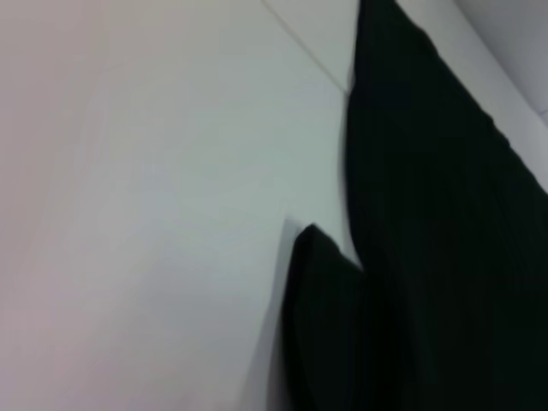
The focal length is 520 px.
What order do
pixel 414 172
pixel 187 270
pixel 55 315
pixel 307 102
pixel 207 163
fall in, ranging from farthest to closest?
pixel 414 172, pixel 307 102, pixel 207 163, pixel 187 270, pixel 55 315

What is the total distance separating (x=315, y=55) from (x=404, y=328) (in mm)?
201

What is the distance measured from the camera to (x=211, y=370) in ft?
0.61

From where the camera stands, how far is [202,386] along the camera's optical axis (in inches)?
7.13

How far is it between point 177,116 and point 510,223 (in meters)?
0.41

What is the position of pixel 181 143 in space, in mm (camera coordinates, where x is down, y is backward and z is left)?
(-29, -228, 38)

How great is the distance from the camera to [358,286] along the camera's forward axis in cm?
28.0

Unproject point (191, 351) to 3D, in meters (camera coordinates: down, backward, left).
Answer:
(0.050, -0.184, 0.027)

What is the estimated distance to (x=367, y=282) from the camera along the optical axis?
11.35 inches

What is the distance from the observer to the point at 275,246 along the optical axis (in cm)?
24.6

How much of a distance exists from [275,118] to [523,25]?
0.76m

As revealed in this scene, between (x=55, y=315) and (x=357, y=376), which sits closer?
(x=55, y=315)

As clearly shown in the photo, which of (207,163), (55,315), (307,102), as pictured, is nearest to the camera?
(55,315)

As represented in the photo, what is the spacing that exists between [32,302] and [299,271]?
12.9 cm

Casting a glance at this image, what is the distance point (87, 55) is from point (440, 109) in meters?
0.40

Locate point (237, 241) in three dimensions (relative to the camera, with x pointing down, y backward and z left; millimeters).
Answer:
(14, -227, 13)

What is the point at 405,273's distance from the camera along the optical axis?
0.999 ft

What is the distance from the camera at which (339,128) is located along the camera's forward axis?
353 mm

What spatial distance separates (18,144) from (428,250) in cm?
27.3

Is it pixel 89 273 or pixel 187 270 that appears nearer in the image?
pixel 89 273

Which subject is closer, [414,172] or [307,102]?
[307,102]

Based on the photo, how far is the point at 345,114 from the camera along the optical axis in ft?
1.22

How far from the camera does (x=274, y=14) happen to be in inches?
13.96
